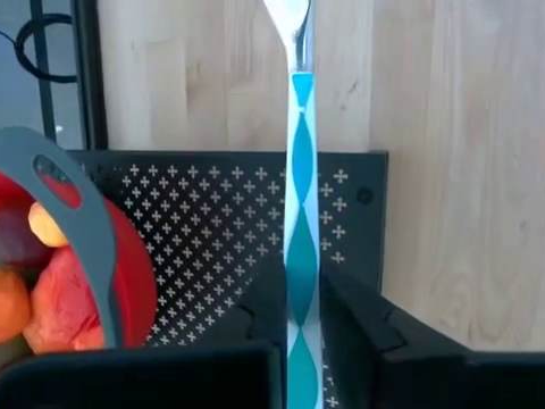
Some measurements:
Of the spoon seen at (301, 228) and the spot at (254, 22), the more remote from the camera is the spot at (254, 22).
Measured from the camera, the farther of the spot at (92, 91) and the spot at (533, 324) is the spot at (92, 91).
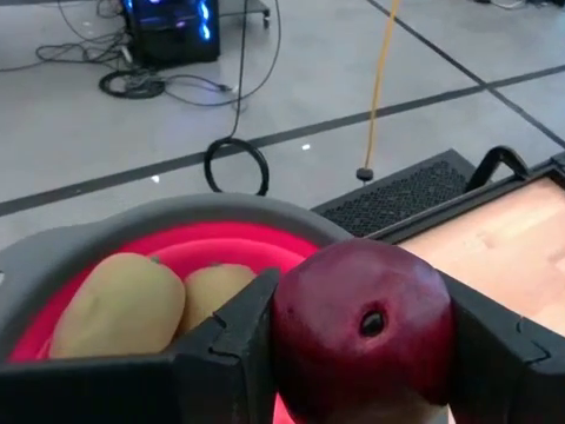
Of the spot at (303, 63) and the bowl seen at (118, 237), the more remote from the camera is the spot at (303, 63).
Measured from the camera, the farther of the spot at (531, 179) and the spot at (159, 214) is the spot at (531, 179).
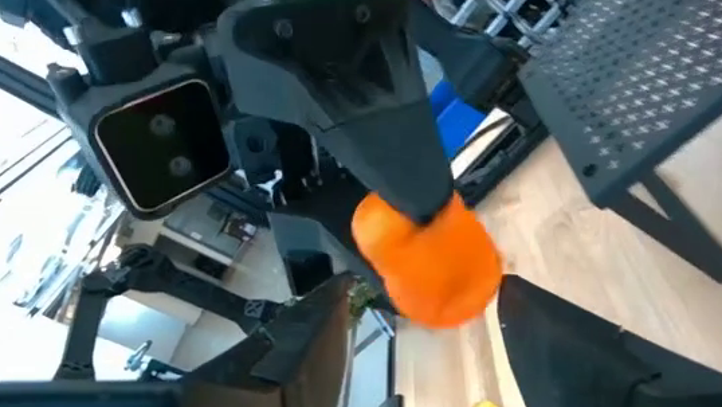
Of the spot at (456, 110) and the ball seen at (428, 261), the more remote from the camera is the spot at (456, 110).
Measured from the camera, the farther of the spot at (248, 40) and the spot at (248, 249) is the spot at (248, 249).
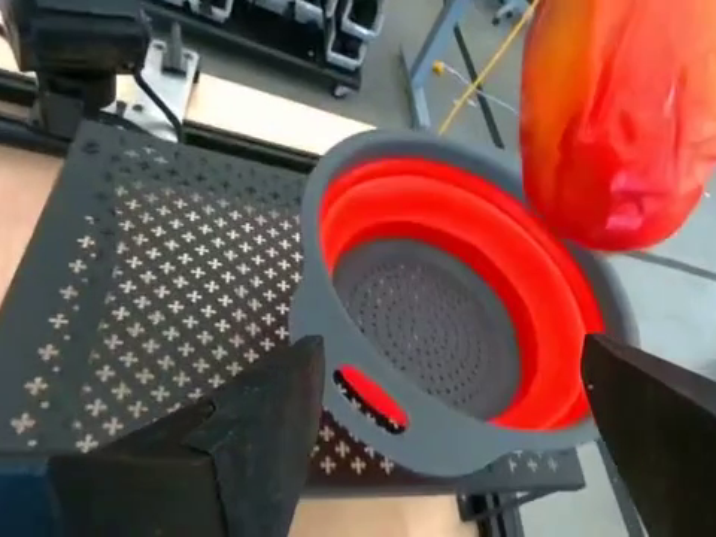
Of the spot at (57, 127) and the red bowl seen at (375, 224), the more remote from the camera is the spot at (57, 127).
Measured from the camera, the farther of the spot at (69, 355) and the spot at (592, 263) is the spot at (592, 263).
